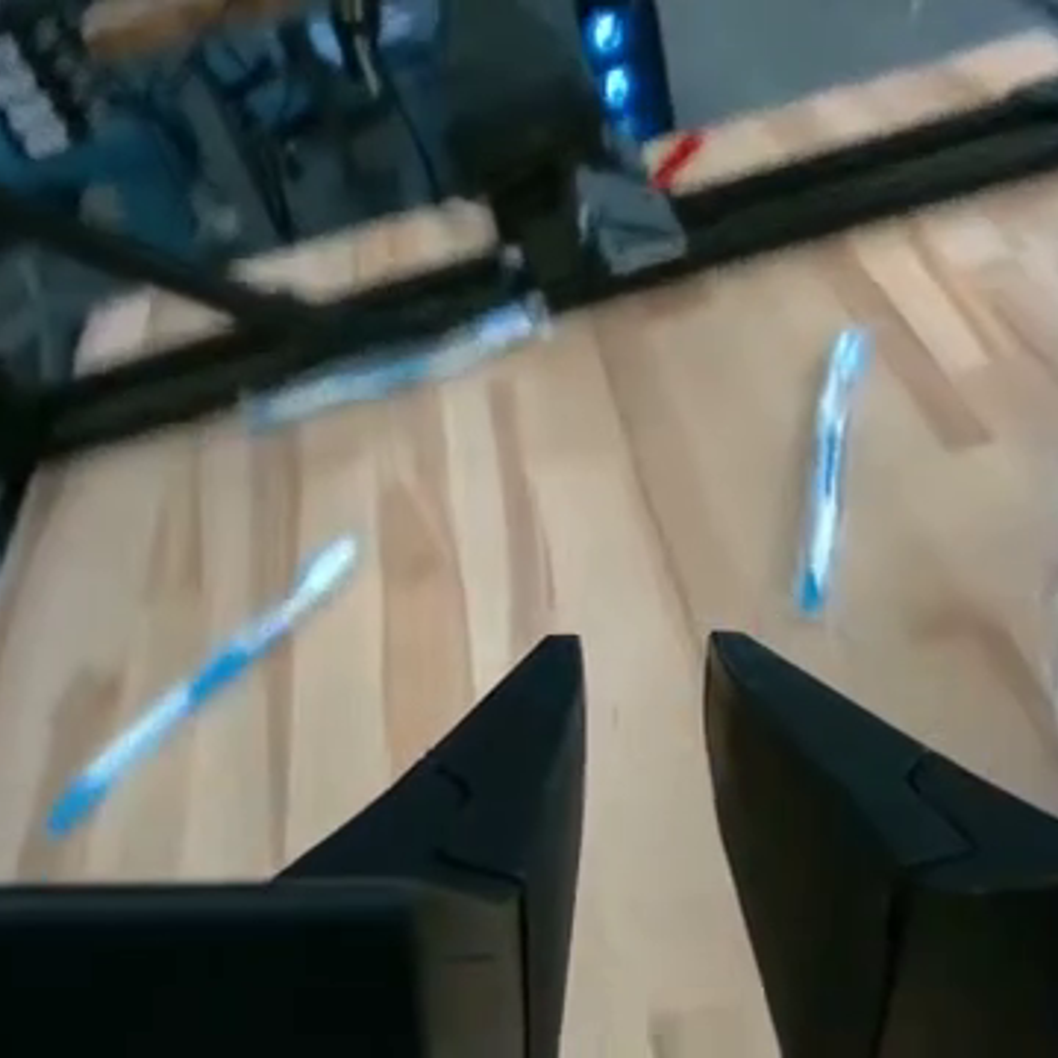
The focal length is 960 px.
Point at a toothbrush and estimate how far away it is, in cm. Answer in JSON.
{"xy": [330, 562], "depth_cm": 49.2}
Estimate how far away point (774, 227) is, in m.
0.587
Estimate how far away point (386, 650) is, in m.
0.449
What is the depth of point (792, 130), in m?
0.690
